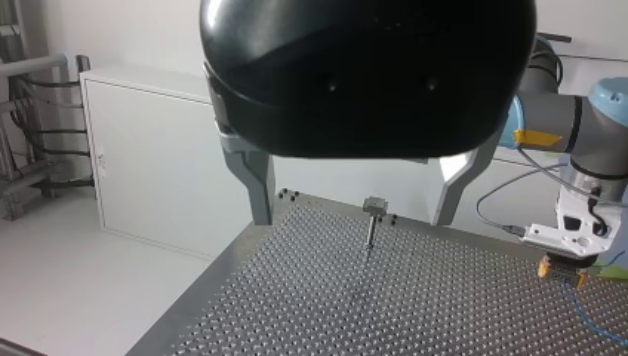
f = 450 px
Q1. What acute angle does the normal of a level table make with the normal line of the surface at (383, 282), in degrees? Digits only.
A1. 0

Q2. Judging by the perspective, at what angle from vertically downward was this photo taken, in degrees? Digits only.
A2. 64

